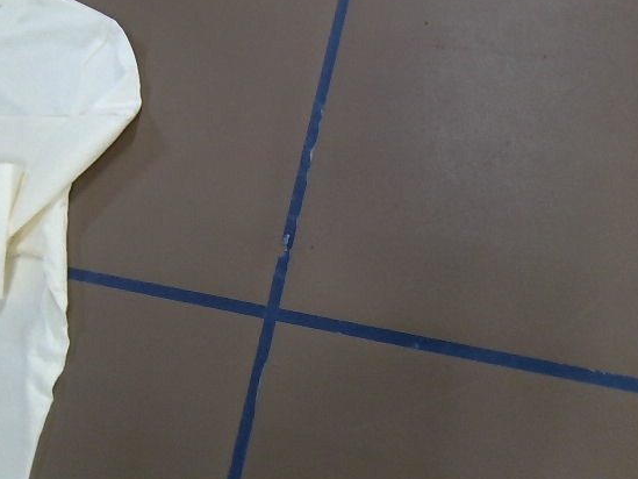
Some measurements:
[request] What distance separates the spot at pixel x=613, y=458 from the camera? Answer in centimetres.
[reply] 35.8 cm
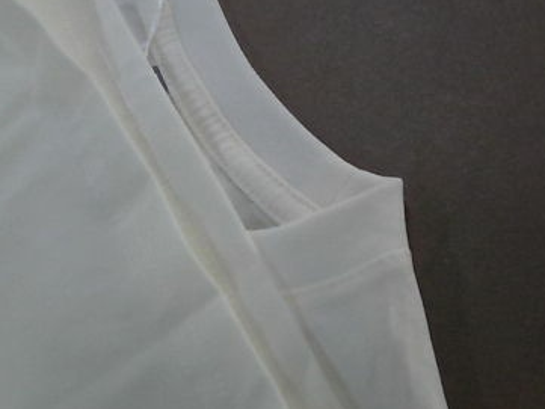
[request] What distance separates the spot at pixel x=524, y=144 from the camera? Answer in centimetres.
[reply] 19.8 cm
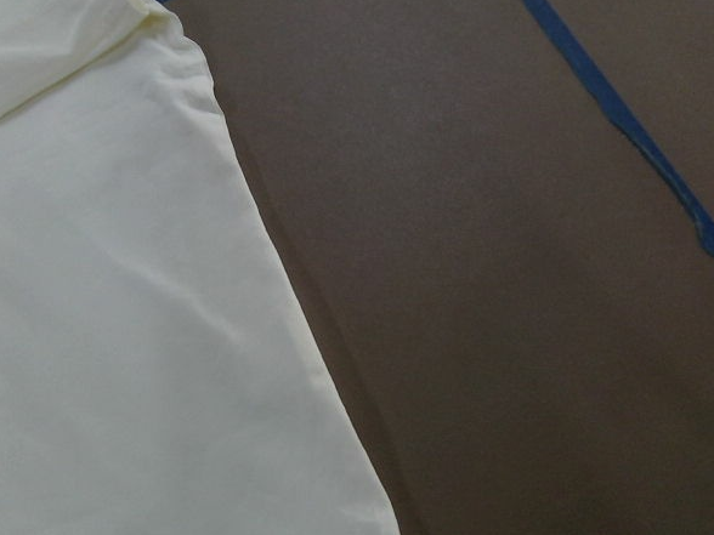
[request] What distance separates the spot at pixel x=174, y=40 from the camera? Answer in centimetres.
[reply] 30.3 cm
